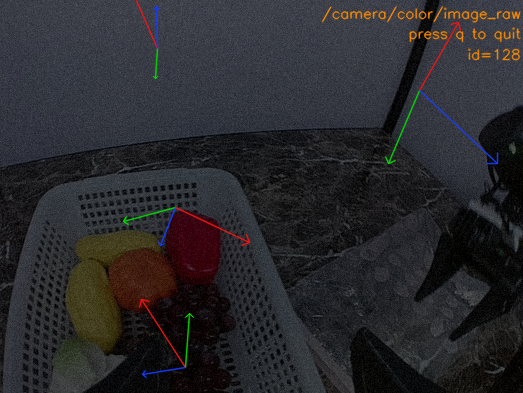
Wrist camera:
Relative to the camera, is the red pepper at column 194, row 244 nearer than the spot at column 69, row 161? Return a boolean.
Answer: True
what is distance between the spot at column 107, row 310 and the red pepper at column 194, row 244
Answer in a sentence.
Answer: The red pepper at column 194, row 244 lies at a distance from the spot at column 107, row 310 of about 5.0 inches.
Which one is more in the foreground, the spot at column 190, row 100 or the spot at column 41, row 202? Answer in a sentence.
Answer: Between the spot at column 190, row 100 and the spot at column 41, row 202, the lens is nearest to the spot at column 41, row 202.
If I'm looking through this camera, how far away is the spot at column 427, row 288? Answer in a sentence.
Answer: The distance between the camera and the spot at column 427, row 288 comes out to 9.8 inches.
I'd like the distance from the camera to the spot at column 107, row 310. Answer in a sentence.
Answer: The spot at column 107, row 310 lies at roughly 10.1 inches from the camera.
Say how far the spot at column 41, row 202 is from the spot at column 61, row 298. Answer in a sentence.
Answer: Measured point to point, the spot at column 41, row 202 and the spot at column 61, row 298 are 4.7 inches apart.
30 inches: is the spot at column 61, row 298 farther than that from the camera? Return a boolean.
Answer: False
